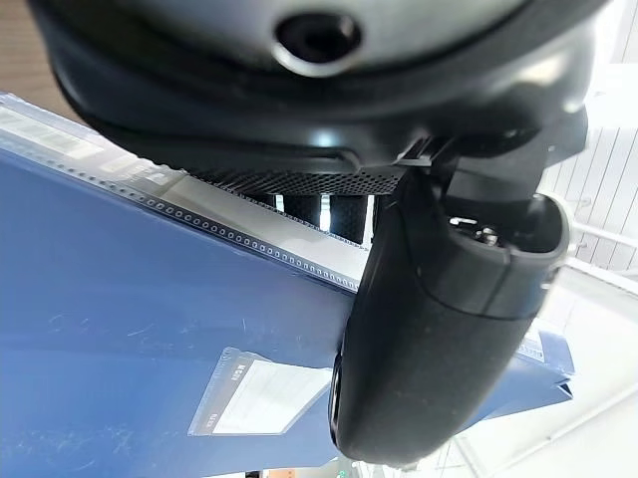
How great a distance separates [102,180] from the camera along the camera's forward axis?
79 millimetres

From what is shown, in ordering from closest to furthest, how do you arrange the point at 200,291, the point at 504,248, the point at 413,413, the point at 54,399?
the point at 504,248 < the point at 413,413 < the point at 200,291 < the point at 54,399

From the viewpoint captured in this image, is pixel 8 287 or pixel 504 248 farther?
pixel 8 287

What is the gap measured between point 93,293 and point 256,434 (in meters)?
0.140

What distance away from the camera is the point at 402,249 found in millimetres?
59

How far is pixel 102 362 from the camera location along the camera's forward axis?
4.70 inches

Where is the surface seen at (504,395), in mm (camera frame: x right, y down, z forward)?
(71, 60, 126)

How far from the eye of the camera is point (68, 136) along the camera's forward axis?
0.085 m

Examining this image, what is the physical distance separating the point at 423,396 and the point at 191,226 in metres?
0.074

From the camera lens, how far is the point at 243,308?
0.341 ft

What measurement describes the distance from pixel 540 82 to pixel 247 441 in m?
0.226

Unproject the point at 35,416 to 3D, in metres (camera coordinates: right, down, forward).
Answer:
(-0.134, 0.074, 0.133)

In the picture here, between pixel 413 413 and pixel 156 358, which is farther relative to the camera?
pixel 156 358

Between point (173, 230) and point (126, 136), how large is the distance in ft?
0.104

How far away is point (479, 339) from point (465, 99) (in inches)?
1.67

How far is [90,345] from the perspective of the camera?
112mm

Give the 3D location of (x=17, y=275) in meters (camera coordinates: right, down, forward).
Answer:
(-0.094, 0.007, 0.089)

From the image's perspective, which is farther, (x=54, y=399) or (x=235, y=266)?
(x=54, y=399)

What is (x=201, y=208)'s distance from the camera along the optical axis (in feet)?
0.296

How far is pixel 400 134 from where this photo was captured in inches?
2.10

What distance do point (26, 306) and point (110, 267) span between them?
34 mm

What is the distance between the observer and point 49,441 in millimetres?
147

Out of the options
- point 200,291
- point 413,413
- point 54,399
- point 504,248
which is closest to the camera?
point 504,248
